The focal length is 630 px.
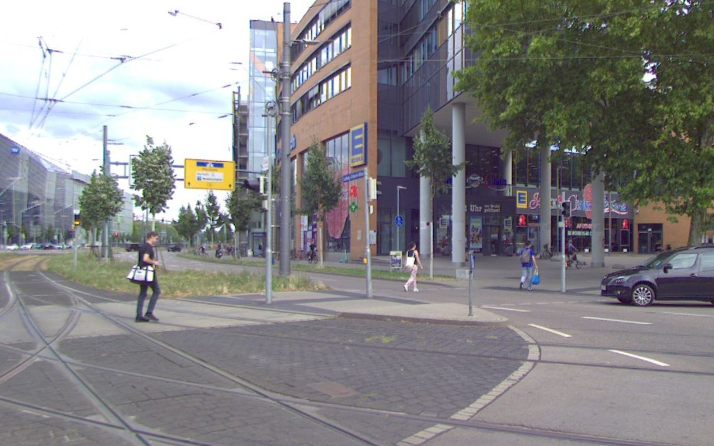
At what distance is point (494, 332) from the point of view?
10424 mm

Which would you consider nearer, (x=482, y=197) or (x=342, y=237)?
(x=482, y=197)

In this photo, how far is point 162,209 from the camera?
30414 mm

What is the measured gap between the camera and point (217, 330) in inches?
434

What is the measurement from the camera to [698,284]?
16.0 meters

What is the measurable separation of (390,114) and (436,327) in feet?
132

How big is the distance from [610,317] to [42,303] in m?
13.4

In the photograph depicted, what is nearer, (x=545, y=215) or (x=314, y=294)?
(x=314, y=294)

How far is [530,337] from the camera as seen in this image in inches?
391

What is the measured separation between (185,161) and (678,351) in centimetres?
4144

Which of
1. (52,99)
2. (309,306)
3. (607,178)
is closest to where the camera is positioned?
(309,306)

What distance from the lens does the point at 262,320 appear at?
12464 millimetres

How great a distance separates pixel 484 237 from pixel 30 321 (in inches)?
1841

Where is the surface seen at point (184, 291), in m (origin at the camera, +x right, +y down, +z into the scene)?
(-4.98, 1.92, 18.52)

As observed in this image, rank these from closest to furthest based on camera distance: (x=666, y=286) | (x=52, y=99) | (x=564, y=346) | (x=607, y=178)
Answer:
(x=564, y=346)
(x=666, y=286)
(x=52, y=99)
(x=607, y=178)

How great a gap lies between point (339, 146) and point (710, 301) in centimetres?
4250

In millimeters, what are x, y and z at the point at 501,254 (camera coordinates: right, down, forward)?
(11180, 2387, 48051)

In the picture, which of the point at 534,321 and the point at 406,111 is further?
the point at 406,111

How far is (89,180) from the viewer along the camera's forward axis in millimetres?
38790

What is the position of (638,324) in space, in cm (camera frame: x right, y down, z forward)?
(514, 178, 1120)

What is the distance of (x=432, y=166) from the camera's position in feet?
92.7

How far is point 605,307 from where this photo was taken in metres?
15.0

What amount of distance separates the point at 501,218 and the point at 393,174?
30.9 ft
